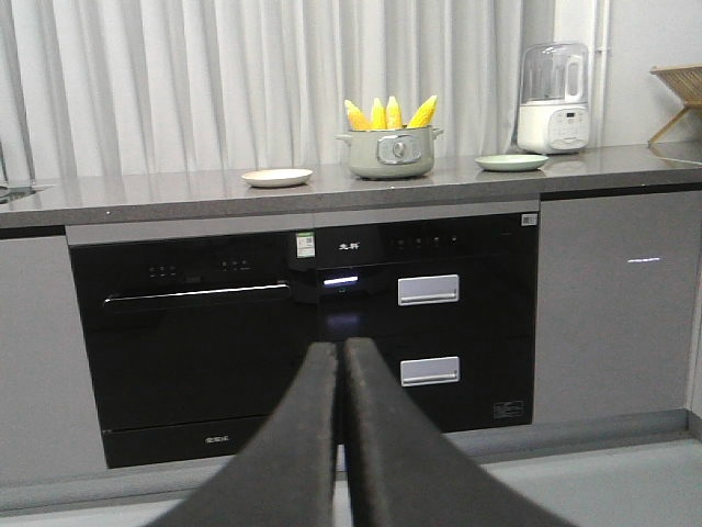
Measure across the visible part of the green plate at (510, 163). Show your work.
Actual size ≈ 18.2 cm
Edges: (476, 163), (545, 163)
Apparent size = 545 - 476 = 69 px
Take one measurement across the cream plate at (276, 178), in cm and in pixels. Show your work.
Actual size ≈ 17.7 cm
Edges: (242, 180), (309, 177)
Apparent size = sqrt((309 - 242)^2 + (180 - 177)^2) = 67 px
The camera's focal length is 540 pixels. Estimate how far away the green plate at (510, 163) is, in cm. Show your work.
Distance = focal length * actual size / apparent size = 540 * 18.2 / 69 = 142.4 cm
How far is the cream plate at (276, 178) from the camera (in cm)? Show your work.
Distance = focal length * actual size / apparent size = 540 * 17.7 / 67 = 142.7 cm
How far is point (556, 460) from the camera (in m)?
1.562
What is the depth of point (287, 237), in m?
1.346
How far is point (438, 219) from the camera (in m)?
1.376
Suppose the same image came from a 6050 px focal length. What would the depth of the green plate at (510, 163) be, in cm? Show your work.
Distance = focal length * actual size / apparent size = 6050 * 18.2 / 69 = 1595.8 cm
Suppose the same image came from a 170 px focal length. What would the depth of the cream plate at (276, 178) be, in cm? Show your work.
Distance = focal length * actual size / apparent size = 170 * 17.7 / 67 = 44.9 cm
